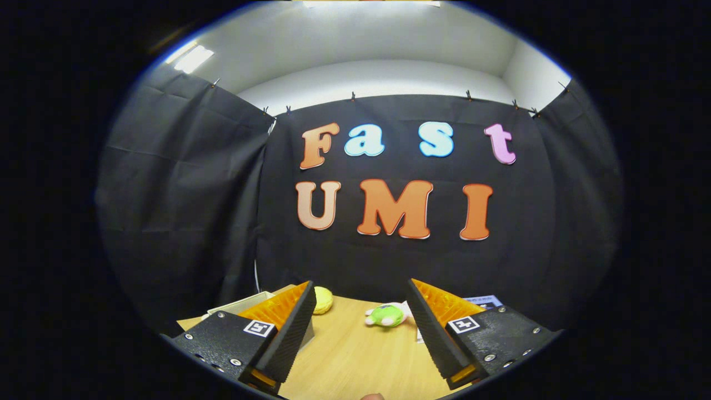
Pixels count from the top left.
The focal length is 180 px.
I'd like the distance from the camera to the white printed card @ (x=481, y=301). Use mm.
~492 millimetres.
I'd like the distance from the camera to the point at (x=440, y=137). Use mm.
~842 millimetres.
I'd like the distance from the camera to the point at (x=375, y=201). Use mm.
~908 millimetres.
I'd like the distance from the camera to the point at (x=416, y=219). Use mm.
~832 millimetres.
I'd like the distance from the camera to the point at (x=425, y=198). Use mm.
~831 millimetres.
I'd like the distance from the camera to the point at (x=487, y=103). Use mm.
~753 millimetres.
